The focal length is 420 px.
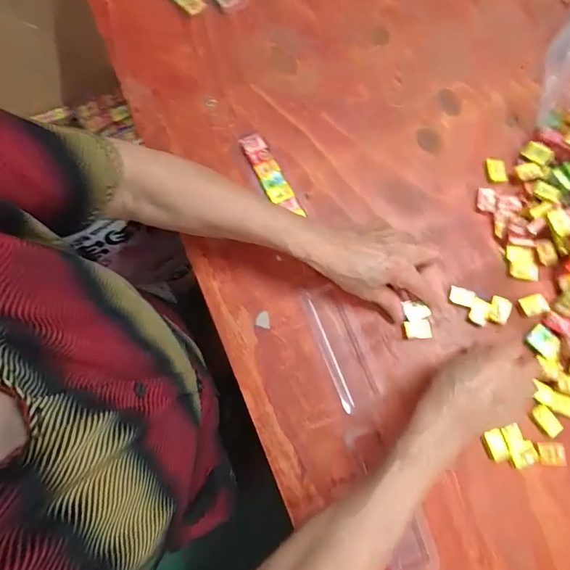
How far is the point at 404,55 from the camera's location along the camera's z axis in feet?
1.69

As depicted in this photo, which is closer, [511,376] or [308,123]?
[511,376]

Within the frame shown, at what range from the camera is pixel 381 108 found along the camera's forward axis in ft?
1.67

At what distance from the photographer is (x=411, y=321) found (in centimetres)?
44.5

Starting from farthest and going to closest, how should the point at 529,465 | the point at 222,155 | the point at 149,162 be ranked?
the point at 222,155 > the point at 529,465 > the point at 149,162

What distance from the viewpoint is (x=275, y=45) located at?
527 millimetres

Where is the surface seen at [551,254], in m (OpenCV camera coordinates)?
(0.291, -0.034, 0.459)

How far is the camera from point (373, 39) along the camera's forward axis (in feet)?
1.70

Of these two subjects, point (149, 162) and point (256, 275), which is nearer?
point (149, 162)

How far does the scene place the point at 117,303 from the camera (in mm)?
345

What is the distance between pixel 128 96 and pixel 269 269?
277mm

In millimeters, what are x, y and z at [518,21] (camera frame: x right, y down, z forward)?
(291, -328, 524)

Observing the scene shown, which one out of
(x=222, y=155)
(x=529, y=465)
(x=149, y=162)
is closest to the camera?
(x=149, y=162)

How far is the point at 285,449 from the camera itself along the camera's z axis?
0.42 m

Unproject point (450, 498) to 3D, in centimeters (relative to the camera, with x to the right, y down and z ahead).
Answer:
(16.0, 20.7, 40.7)

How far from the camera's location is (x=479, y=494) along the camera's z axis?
0.40 metres

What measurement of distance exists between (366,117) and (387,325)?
0.25 metres

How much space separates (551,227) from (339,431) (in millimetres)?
312

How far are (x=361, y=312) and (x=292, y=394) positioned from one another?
0.368 ft

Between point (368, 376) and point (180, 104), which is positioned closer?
point (368, 376)

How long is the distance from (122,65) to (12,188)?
13.51 inches

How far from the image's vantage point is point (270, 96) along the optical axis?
51.4 cm

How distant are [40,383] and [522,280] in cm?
45.5
